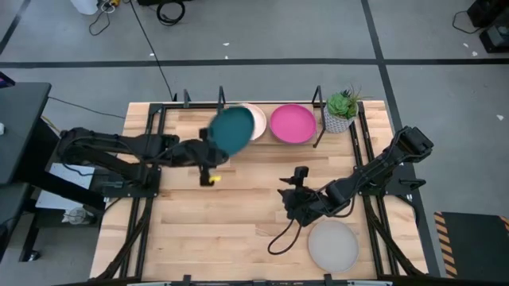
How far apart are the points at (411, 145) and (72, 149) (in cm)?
89.7
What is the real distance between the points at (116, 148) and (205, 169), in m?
0.25
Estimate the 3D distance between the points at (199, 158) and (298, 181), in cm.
35.5
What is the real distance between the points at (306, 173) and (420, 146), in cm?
32.8
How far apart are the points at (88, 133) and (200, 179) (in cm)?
32.2
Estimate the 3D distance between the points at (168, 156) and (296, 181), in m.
0.41
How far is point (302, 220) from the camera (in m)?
0.72
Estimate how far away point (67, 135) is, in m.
0.70
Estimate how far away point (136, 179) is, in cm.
88.2
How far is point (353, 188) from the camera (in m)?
0.70
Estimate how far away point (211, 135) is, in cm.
77.0
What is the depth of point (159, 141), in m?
0.66
